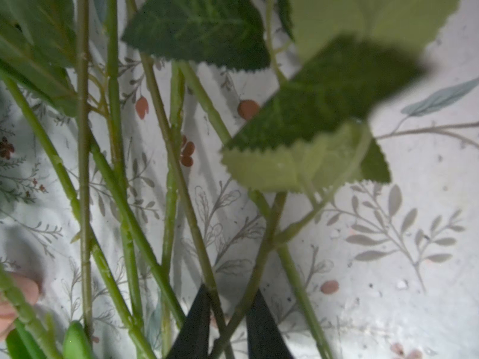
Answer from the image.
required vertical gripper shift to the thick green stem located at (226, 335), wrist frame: 0.8in down
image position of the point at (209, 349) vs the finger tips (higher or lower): lower
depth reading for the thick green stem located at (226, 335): 3.9in
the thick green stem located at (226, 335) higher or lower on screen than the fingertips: lower
